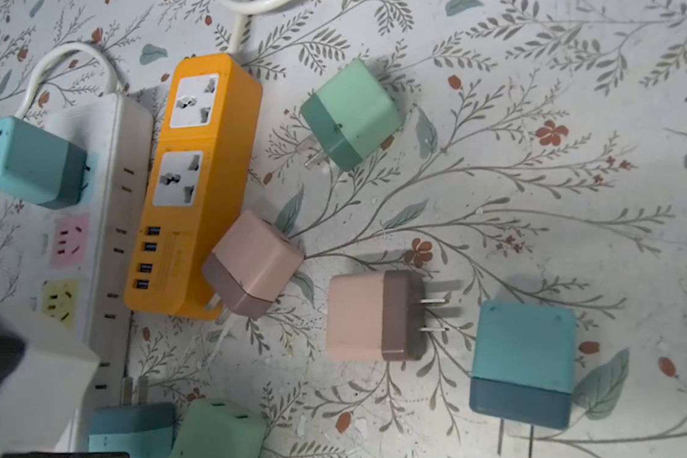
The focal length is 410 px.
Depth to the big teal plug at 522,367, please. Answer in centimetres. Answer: 17.2 cm
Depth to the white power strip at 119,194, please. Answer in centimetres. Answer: 28.6 cm
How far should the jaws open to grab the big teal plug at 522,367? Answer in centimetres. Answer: 4.0 cm
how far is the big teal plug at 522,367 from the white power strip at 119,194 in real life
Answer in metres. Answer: 0.286 m
